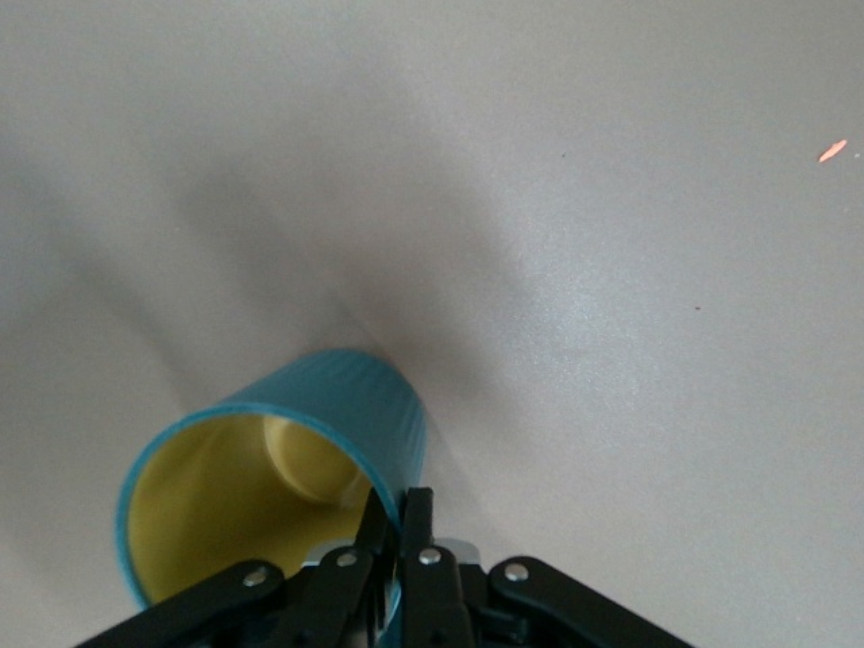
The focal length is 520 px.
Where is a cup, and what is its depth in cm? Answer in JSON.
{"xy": [265, 475], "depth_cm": 21.3}
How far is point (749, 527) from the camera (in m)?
0.222
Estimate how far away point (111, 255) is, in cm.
22.3
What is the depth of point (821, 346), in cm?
20.8
